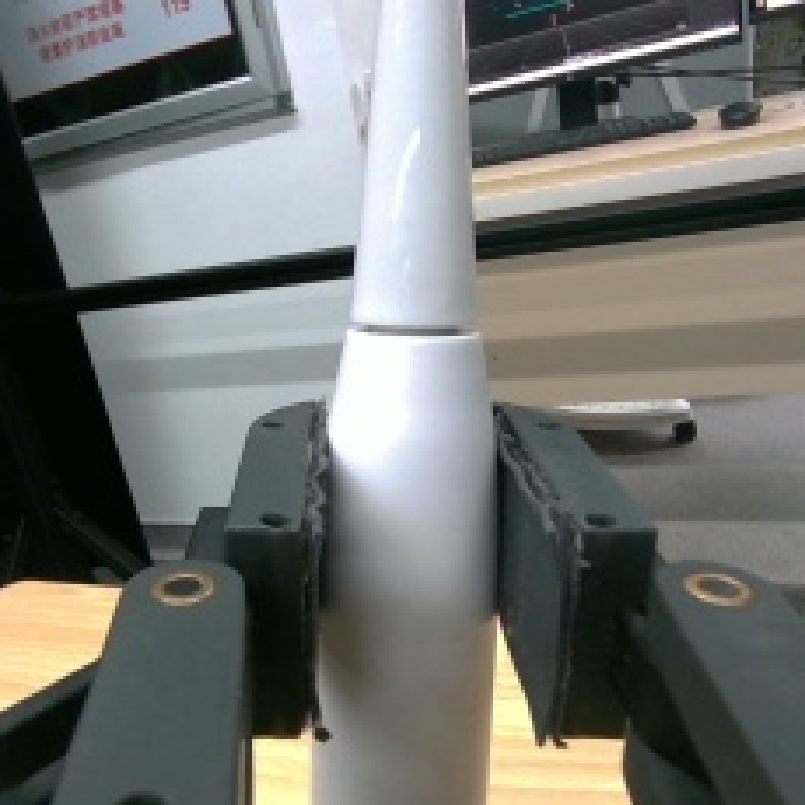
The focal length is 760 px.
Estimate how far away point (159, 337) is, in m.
1.592
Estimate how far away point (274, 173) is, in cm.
136.3
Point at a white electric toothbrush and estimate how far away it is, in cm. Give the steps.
Location: (407, 526)
Opposite edges: (329, 418), (490, 422)
Size in the image = √((490 - 329)² + (422 - 418)²) = 161 px
Actual size ≈ 2.0 cm
Depth = focal length × actual size / size in the image = 760 × 2.0 / 161 = 9.4 cm
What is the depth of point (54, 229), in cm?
157.4
